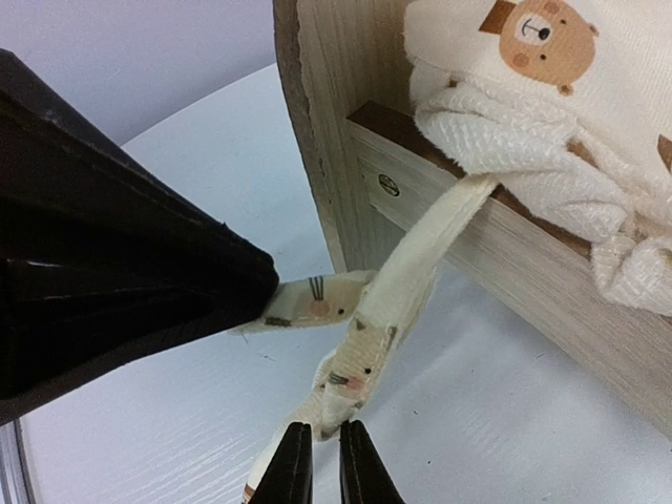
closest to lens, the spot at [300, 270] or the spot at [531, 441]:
spot at [531, 441]
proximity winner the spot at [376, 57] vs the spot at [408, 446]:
spot at [376, 57]
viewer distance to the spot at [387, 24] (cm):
11
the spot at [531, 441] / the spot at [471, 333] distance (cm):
7
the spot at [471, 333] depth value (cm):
19
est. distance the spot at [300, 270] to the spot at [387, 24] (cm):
16
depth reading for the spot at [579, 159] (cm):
6
